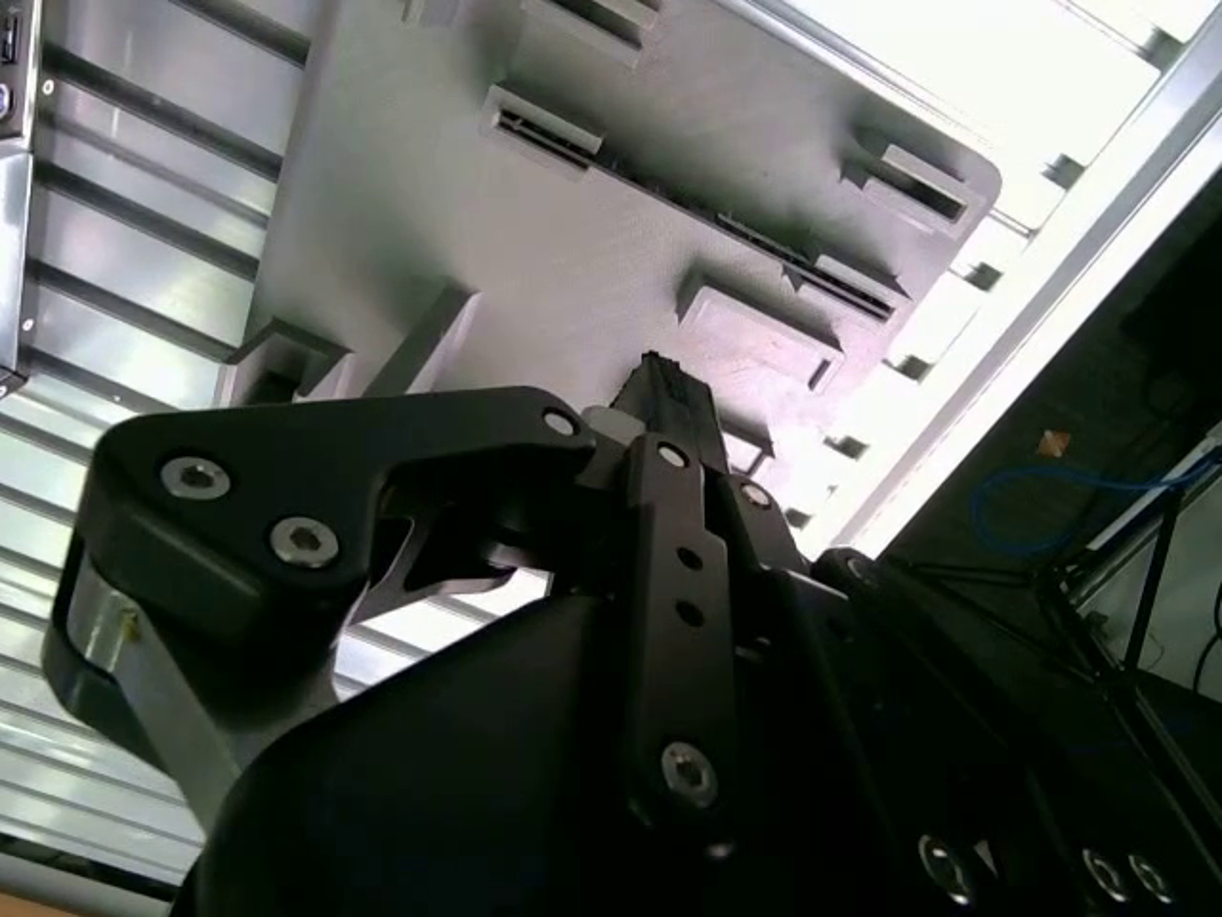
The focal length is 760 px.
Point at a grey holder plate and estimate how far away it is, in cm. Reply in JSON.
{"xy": [583, 163], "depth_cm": 22.3}
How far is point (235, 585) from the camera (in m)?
0.07
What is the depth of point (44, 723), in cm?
41.8
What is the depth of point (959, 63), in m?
0.23
